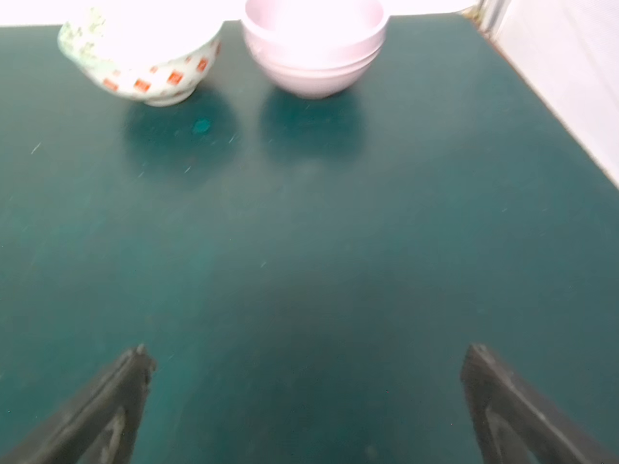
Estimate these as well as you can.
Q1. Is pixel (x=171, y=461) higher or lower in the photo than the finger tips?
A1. Pixel (x=171, y=461) is lower in the photo.

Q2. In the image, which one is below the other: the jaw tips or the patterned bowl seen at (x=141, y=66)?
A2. The jaw tips appear below the patterned bowl seen at (x=141, y=66) in the image.

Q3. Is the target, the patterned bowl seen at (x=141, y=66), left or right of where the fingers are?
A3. Left, as far as I can tell.

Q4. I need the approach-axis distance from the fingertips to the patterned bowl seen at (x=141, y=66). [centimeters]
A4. 18.2 cm from the fingertips.

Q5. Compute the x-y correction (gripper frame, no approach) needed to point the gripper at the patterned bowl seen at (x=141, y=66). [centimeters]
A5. You'd move 11.4 cm to the left and 5.4 cm up.

